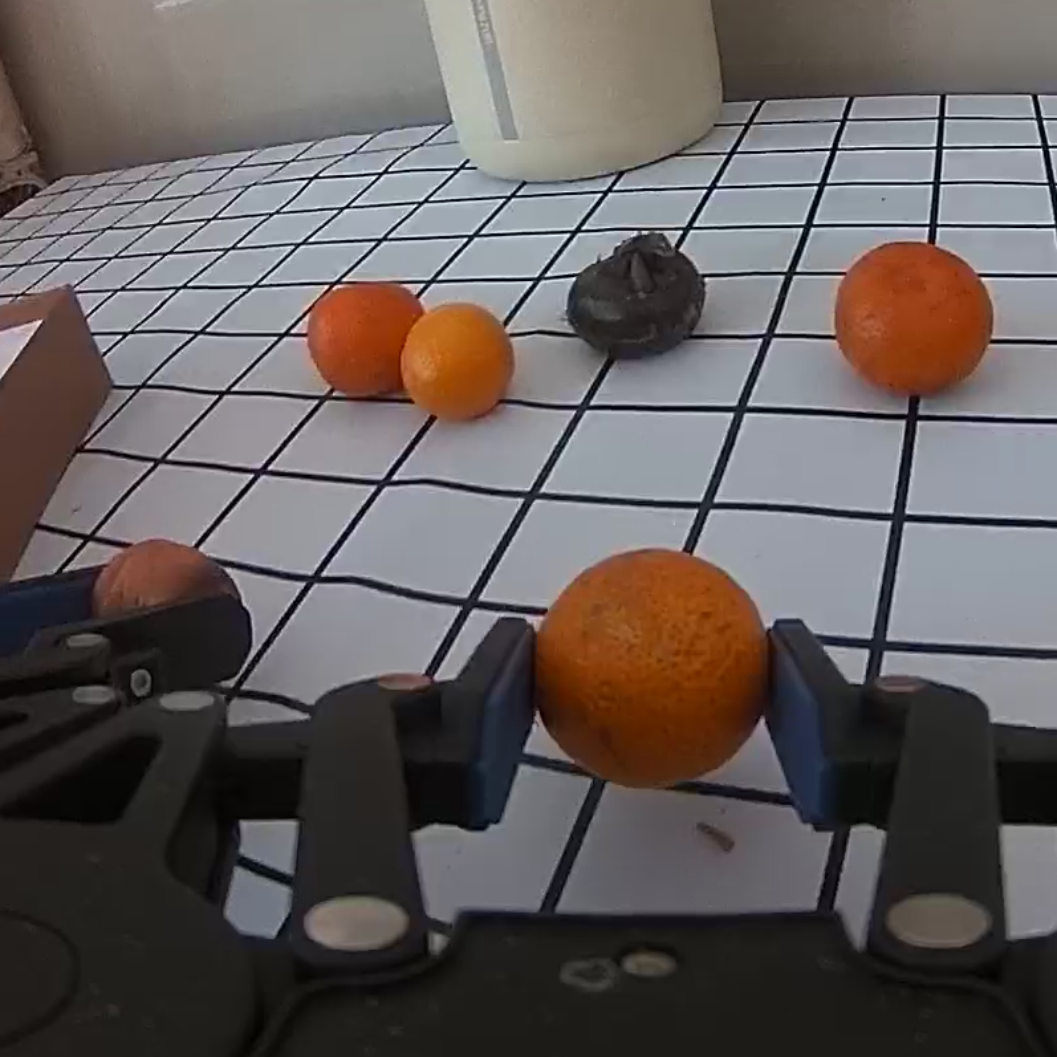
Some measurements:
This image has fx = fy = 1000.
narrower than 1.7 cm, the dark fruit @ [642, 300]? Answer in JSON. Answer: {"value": false}
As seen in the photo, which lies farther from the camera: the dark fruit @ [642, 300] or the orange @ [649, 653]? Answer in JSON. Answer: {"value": "dark fruit"}
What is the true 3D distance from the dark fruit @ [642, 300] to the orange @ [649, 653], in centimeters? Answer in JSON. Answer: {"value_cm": 18.6}
